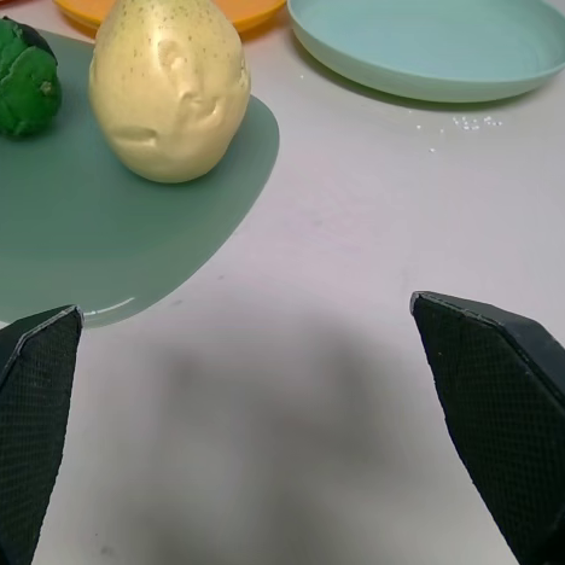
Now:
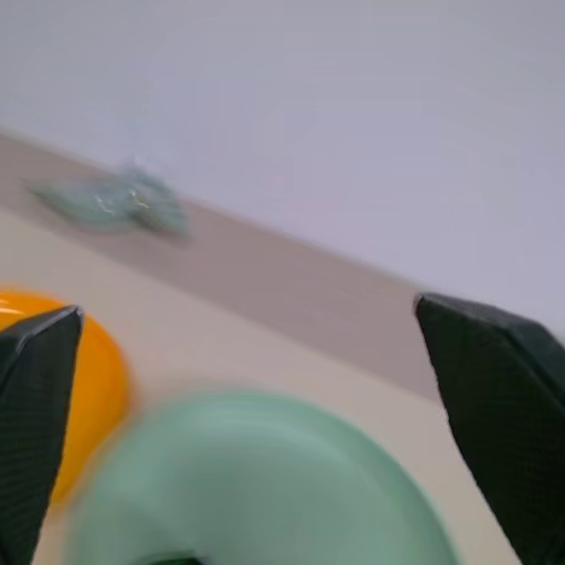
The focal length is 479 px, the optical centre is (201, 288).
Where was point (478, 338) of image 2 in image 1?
on the gripper
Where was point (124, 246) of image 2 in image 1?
out of view
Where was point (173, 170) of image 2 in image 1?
out of view
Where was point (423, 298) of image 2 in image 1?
on the gripper
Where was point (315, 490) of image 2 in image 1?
[433, 26]
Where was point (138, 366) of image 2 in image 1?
out of view
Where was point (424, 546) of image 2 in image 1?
[522, 32]
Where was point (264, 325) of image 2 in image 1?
out of view
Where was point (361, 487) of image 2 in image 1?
[468, 21]
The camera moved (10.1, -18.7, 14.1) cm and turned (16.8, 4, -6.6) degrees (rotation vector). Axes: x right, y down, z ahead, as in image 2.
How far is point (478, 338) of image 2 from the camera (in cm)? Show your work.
In image 1: it moves with the camera, so can't triangulate
Estimated depth ~ 7.8 cm
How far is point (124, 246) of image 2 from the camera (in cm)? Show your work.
In image 1: out of view, so can't triangulate
Estimated depth ~ 48.9 cm
